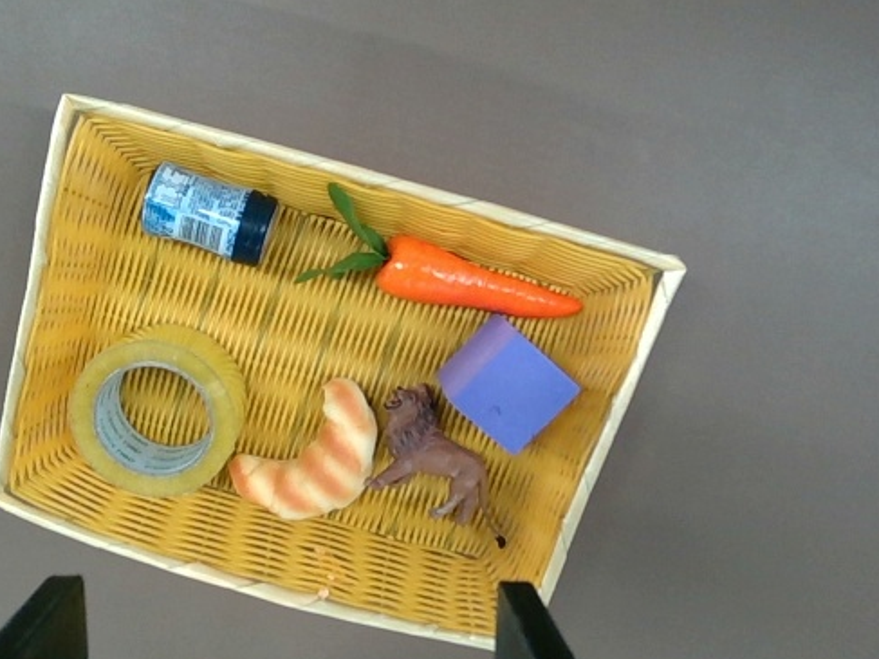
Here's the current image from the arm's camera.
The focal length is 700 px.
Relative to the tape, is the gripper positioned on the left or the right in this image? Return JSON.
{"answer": "right"}
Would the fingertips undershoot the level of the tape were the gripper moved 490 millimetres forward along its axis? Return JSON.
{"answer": false}
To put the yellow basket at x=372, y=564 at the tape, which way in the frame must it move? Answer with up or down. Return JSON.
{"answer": "up"}
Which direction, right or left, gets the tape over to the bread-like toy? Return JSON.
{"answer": "right"}
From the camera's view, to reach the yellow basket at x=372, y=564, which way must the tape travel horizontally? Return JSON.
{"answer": "right"}
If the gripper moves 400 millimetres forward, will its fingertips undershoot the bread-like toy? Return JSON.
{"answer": false}
